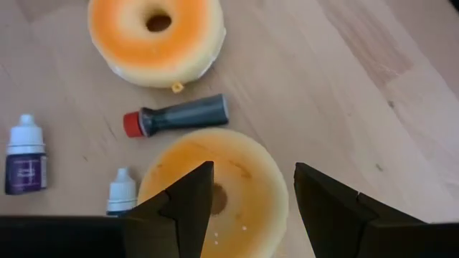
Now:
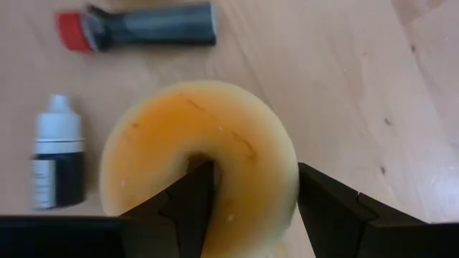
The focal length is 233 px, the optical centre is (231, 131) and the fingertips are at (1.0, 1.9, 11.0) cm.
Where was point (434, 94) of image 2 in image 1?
[419, 141]
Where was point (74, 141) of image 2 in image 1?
[131, 201]
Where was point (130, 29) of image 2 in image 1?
[168, 119]
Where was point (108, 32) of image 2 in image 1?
[154, 123]
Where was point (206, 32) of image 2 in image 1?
[220, 116]
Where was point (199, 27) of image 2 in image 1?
[214, 113]
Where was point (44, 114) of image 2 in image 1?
[113, 183]
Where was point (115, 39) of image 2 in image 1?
[158, 127]
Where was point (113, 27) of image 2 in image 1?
[157, 119]
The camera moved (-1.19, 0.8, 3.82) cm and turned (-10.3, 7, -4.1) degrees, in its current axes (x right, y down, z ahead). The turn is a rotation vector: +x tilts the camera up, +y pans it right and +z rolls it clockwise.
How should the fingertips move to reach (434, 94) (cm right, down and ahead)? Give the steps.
Match in image 1: (419, 141)
Lens distortion: small
Corrected for the turn = (419, 141) rotated by (10.3, -7, 4.1) degrees = (377, 111)
Shift in x = 377 − 434 = -57 px
Pixels from centre = 377 − 231 = 146 px
Depth = (focal length × move right − pixels from centre × move ahead) / shift = (233 × (-1.19) − 146 × 3.82) / (-57) = (-277.27 − 557.72) / (-57) = -834.99 / (-57) = 14.6 cm
Right of the camera ≈ 12.9 cm
Down from the camera ≈ -2.3 cm
Offset = (right, down, depth) − fingertips = (12.9, -2.3, 14.6) − (1.0, 1.9, 11.0) = (11.9, -4.2, 3.6) cm
Between the fingers? no
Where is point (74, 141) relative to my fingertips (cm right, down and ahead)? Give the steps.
Match in image 1: (131, 201)
Lens distortion: small
Corrected for the turn = (131, 201) rotated by (10.3, -7, 4.1) degrees = (96, 152)
Shift in x = 96 − 74 = 22 px
Pixels from centre = 96 − 231 = -135 px
Depth = (focal length × move right − pixels from centre × move ahead) / shift = (233 × (-1.19) − (-135) × 3.82) / 22 = (-277.27 − (-515.7)) / 22 = 238.43 / 22 = 10.8 cm
Right of the camera = (x − centre x) × depth / focal length = (74 − 231) × 10.8 / 233 = -7.3 cm
Down from the camera = (y − centre y) × depth / focal length = (141 − 131) × 10.8 / 233 = 0.5 cm
Offset = (right, down, depth) − fingertips = (-7.3, 0.5, 10.8) − (1.0, 1.9, 11.0) = (-8.3, -1.4, -0.2) cm
Between the fingers? no
